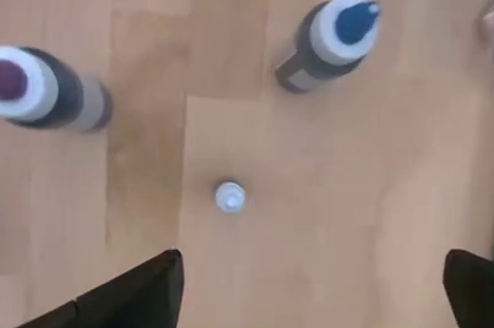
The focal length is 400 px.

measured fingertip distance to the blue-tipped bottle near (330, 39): 11.0 cm
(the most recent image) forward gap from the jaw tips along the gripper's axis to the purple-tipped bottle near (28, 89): 6.2 cm
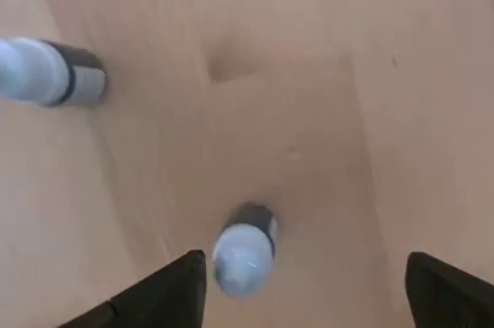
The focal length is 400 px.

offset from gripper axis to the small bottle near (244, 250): 1.9 cm left / 0.6 cm up
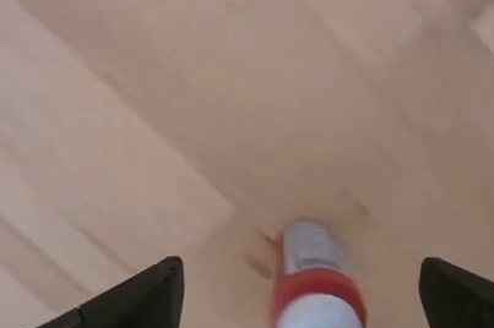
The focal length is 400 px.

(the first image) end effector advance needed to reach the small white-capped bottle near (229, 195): 13.0 cm
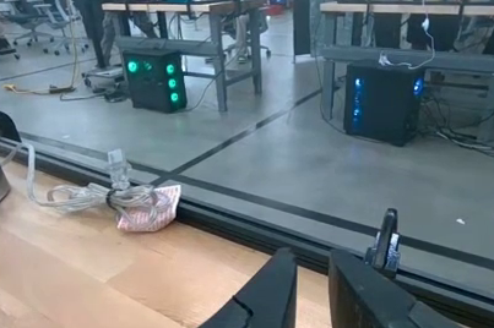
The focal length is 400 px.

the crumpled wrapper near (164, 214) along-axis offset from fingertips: 27.1 cm
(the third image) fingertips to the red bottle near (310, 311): 2.6 cm
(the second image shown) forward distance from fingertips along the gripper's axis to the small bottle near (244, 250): 0.6 cm
